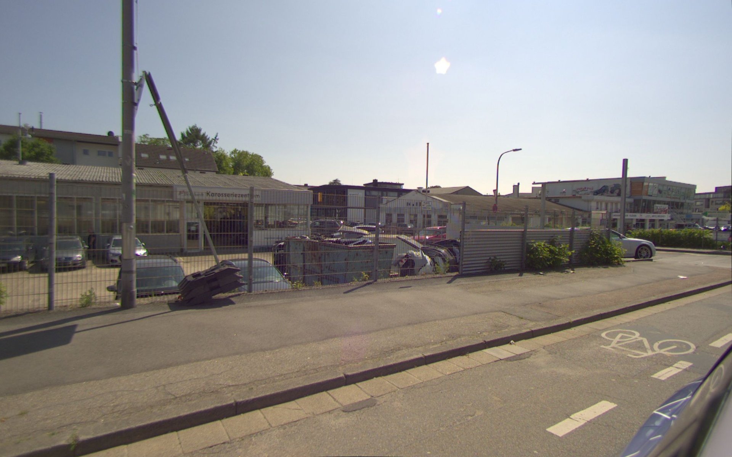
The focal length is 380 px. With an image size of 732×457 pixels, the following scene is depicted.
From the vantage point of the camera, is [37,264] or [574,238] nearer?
[574,238]

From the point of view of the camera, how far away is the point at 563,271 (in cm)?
1005

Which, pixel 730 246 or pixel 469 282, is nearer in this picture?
pixel 469 282

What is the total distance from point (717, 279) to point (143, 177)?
31.7 meters

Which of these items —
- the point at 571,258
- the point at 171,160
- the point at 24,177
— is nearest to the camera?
the point at 571,258

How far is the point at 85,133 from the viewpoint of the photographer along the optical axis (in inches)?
2259

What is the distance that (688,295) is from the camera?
8635mm

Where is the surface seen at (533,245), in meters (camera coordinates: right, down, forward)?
(4.75, 0.55, 10.43)

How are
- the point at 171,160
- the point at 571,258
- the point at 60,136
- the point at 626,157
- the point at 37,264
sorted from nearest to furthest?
the point at 571,258 < the point at 37,264 < the point at 626,157 < the point at 60,136 < the point at 171,160

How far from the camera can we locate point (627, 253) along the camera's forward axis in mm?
15254

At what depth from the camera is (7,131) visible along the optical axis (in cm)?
4899

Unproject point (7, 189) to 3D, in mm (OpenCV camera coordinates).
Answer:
(-20468, -1925, 21894)

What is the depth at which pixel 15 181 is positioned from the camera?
72.4ft

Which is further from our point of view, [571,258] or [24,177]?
[24,177]

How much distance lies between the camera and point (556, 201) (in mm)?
70689

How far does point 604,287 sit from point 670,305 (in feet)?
4.08

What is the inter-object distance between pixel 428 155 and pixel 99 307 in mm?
16205

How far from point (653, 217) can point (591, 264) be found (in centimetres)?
6621

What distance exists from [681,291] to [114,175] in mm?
31575

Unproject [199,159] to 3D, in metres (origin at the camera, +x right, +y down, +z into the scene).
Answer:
(-26.86, -10.43, 63.08)

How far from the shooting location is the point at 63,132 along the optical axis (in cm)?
5509

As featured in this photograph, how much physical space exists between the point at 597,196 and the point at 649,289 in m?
67.0

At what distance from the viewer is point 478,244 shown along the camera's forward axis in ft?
30.3
